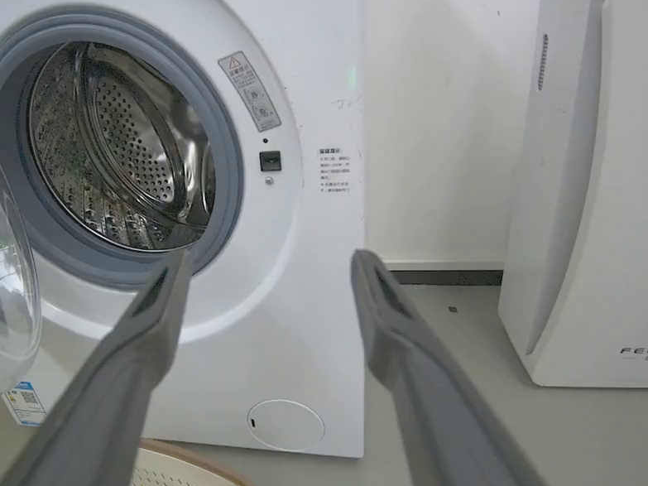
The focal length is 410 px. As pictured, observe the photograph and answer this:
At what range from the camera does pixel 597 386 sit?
75.0cm

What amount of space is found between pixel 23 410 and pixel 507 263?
936 mm

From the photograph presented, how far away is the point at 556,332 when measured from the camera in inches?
27.48

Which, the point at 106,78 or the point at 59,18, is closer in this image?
the point at 59,18

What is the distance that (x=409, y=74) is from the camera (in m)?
0.855

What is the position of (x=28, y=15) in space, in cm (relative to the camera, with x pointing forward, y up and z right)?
(37.7, 23.9, -30.6)

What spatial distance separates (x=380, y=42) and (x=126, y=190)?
61.8 centimetres

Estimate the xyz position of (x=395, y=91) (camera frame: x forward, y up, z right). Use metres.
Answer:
(0.871, 0.315, 0.145)

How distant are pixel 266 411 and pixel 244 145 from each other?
1.263 feet

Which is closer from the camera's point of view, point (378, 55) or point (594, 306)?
point (594, 306)

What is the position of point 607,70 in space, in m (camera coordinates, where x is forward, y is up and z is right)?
(0.509, 0.199, 0.326)

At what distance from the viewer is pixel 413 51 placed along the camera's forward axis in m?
0.837

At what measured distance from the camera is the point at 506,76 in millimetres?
851

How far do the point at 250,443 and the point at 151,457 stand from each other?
16.9cm

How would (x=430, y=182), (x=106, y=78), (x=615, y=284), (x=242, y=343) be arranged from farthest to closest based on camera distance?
(x=430, y=182)
(x=106, y=78)
(x=615, y=284)
(x=242, y=343)

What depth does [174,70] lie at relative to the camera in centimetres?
38.9

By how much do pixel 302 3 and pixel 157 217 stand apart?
2.165 ft

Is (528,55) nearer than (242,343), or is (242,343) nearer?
(242,343)

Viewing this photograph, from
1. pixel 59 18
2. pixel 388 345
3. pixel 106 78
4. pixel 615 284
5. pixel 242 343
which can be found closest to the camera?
pixel 388 345

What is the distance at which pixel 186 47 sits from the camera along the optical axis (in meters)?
0.384

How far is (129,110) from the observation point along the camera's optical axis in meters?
0.787

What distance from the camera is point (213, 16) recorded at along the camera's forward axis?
0.370 meters

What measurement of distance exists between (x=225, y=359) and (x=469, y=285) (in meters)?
0.724
